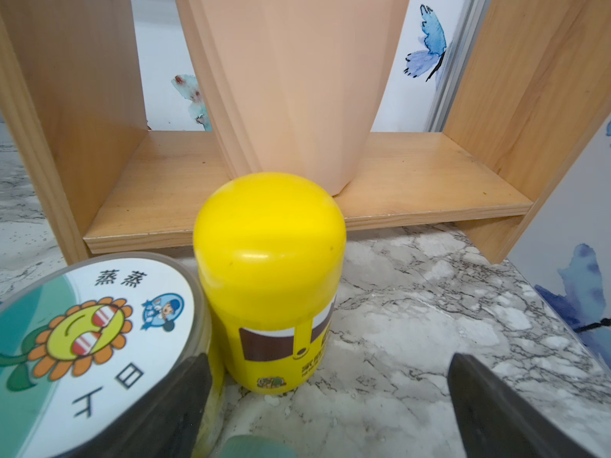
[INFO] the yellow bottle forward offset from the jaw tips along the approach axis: 0.02 metres
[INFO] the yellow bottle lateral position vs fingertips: left: 0.02 metres
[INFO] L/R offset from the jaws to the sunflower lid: left: 0.10 metres
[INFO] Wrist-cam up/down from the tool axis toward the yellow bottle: up
